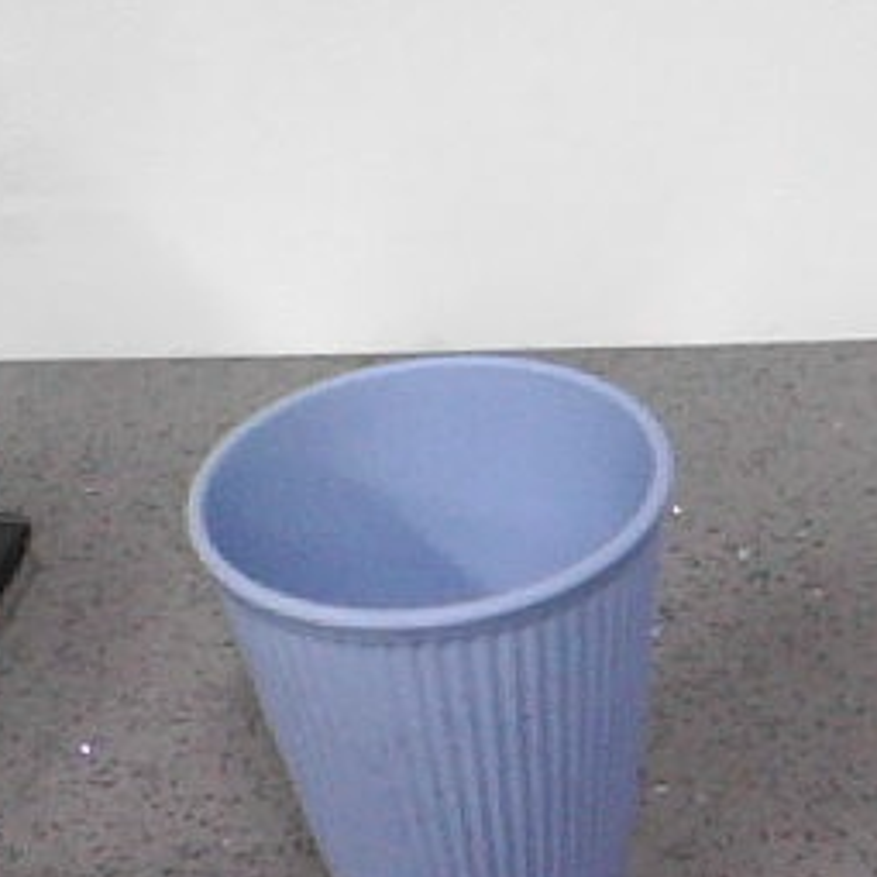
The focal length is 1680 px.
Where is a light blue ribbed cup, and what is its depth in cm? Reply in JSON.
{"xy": [424, 534], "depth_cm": 32.5}
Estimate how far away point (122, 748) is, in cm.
41.1
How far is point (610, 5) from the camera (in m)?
0.475
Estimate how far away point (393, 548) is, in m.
0.321
